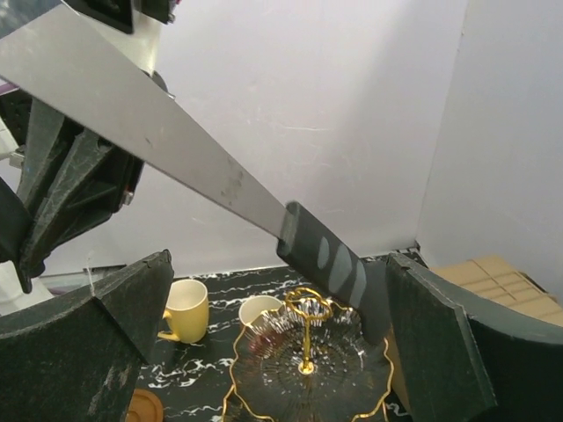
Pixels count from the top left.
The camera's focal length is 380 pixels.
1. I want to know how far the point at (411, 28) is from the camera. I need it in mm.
Approx. 735 millimeters.
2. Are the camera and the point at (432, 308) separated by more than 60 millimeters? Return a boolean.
True
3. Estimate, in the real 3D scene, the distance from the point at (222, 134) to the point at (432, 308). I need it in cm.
Approx. 72.5 centimeters.
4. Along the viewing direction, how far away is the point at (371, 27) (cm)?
Approx. 72.2 centimeters.
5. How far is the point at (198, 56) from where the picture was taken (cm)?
Approx. 69.8 centimeters.
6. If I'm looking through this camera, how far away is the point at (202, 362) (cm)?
Approx. 69.3 centimeters.
